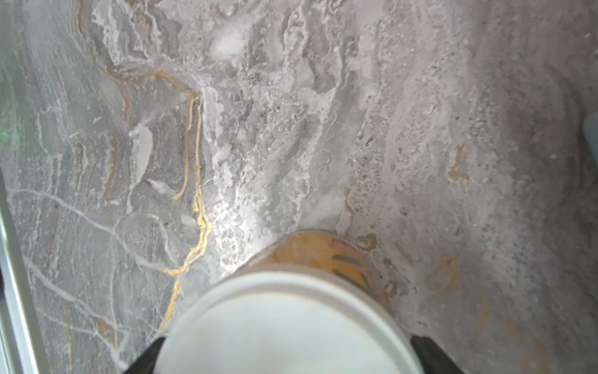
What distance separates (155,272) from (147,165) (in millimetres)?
50

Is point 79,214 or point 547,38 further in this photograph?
point 79,214

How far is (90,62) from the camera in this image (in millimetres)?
164

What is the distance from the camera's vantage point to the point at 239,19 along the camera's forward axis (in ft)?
0.485

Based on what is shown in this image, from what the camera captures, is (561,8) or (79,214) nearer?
(561,8)

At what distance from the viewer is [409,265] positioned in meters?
0.133

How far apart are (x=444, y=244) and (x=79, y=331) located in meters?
0.185

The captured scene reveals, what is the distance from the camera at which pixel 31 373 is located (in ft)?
0.559

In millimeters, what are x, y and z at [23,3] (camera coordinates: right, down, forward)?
(-157, -98, 173)

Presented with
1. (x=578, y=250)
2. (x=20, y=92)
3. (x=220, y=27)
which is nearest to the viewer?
(x=578, y=250)

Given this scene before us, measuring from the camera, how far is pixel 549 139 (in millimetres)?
123

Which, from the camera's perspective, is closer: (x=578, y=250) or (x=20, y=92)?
(x=578, y=250)

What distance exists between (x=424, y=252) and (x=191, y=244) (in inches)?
4.21

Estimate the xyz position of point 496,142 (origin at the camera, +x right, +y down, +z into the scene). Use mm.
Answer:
(80, -17, 127)

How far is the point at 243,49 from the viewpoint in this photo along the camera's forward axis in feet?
0.483

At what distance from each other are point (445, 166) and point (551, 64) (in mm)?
55

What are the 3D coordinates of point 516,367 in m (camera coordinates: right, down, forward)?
(0.085, 0.066, 0.125)

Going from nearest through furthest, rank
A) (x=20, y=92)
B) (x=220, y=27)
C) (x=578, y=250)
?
1. (x=578, y=250)
2. (x=220, y=27)
3. (x=20, y=92)

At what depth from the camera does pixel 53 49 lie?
0.553 feet

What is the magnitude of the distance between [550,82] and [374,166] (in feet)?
0.245

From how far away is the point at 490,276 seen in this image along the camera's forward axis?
12.7 centimetres

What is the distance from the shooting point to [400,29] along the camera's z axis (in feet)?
0.438

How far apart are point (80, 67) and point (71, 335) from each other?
133 mm
